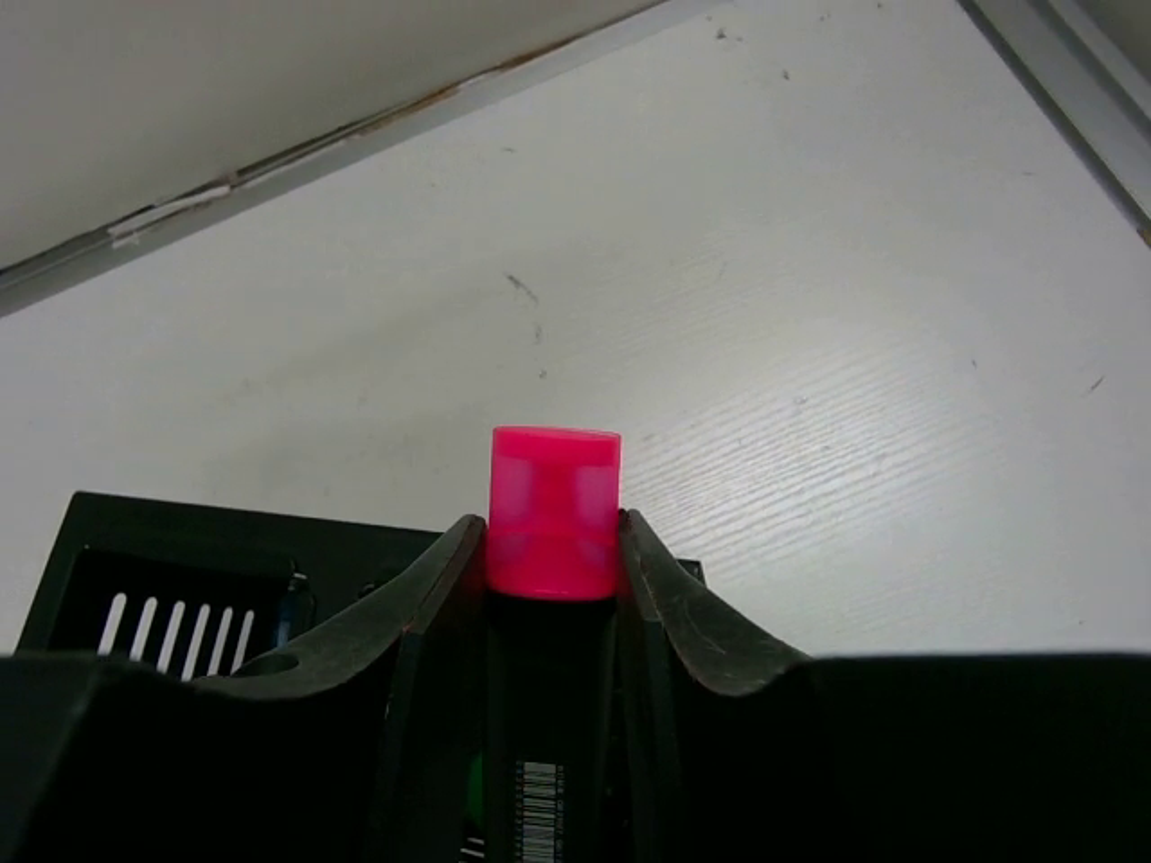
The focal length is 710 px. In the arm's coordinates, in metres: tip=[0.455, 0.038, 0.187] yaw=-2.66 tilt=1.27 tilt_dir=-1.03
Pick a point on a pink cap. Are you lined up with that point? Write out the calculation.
Pink cap: at (556, 511)
Spot straight below the gripper: (554, 528)
Gap right in the picture ≈ 0.005 m
Gap up in the picture ≈ -0.001 m
Picture right, in the arm's axes = (cos(yaw), sin(yaw)) = (cos(-2.66), sin(-2.66)) = (-0.886, -0.463)
Picture up, in the arm's axes = (-sin(yaw), cos(yaw)) = (0.463, -0.886)
Move = gap right * picture right + gap up * picture up = 0.005 * (-0.886, -0.463) + (-0.001) * (0.463, -0.886) = (-0.005, -0.001) m
Target = tip + move = (0.455, 0.038) + (-0.005, -0.001) = (0.450, 0.037) m
Length of the move = sqrt((-0.005)^2 + (-0.001)^2) = 0.005 m
Lined up (within 0.02 m)? 0.005 < 0.02, so yes
